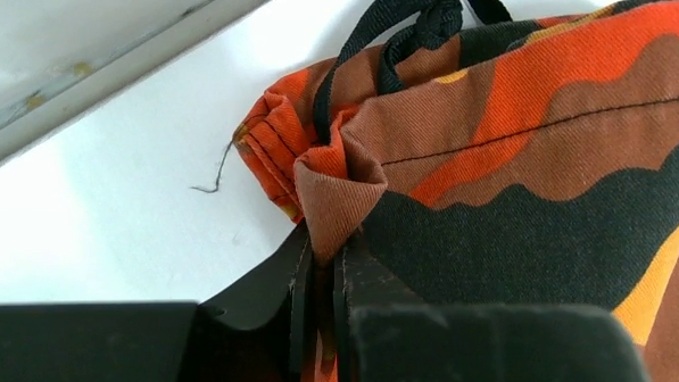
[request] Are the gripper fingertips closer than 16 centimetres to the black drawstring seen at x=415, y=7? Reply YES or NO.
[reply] YES
